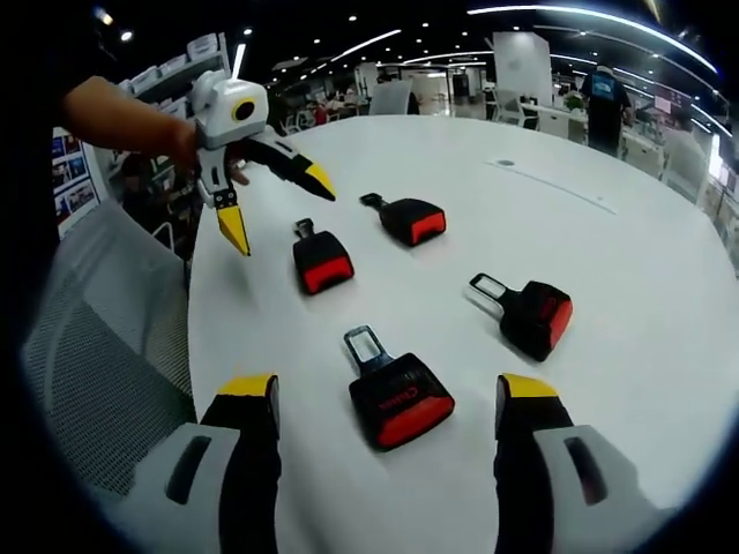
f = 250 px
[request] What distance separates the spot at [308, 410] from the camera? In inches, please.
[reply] In camera coordinates, the spot at [308, 410] has a depth of 5.7 in.
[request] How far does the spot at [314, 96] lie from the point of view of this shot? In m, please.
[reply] The spot at [314, 96] is at a depth of 5.081 m.
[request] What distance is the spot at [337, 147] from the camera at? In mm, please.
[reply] The distance from the camera to the spot at [337, 147] is 774 mm.
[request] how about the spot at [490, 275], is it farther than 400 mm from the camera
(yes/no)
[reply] No.
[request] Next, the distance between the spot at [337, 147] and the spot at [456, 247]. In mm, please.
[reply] The actual distance between the spot at [337, 147] and the spot at [456, 247] is close to 703 mm.
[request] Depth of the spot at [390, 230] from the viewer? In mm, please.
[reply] The camera is separated from the spot at [390, 230] by 281 mm.
